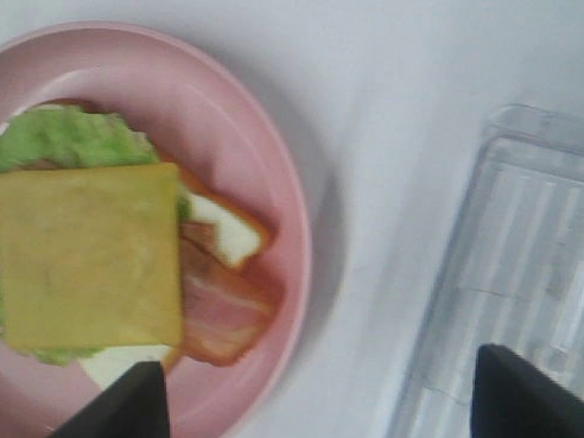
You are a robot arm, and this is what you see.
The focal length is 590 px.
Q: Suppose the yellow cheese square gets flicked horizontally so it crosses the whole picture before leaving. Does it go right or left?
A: Right.
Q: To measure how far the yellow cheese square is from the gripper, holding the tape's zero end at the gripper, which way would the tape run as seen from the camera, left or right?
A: Left.
